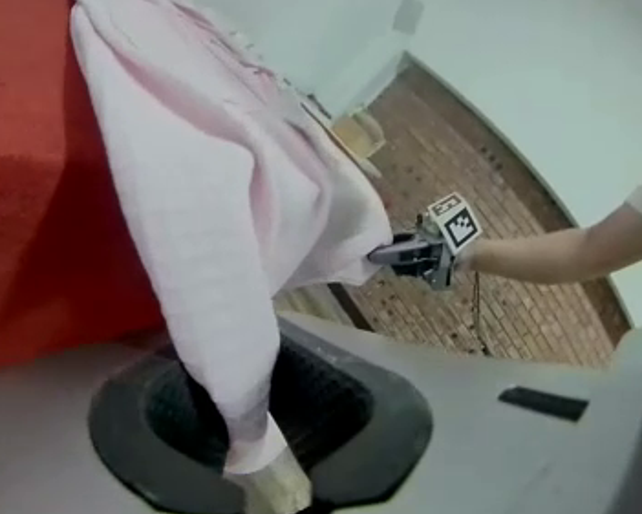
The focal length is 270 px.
depth to the point at (286,74) = 1.14 meters
depth to the point at (406,331) = 1.88 meters
depth to the point at (353,10) = 1.03 meters
depth to the point at (341,28) = 1.10 meters
depth to the point at (478,94) = 1.35 meters
